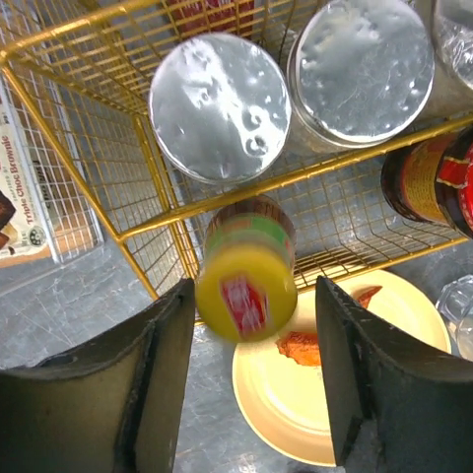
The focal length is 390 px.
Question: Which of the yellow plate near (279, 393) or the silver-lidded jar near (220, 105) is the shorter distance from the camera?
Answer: the silver-lidded jar

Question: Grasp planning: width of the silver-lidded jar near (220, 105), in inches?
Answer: ~2.1 inches

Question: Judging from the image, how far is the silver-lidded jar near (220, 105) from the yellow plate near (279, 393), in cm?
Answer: ~30.4 centimetres

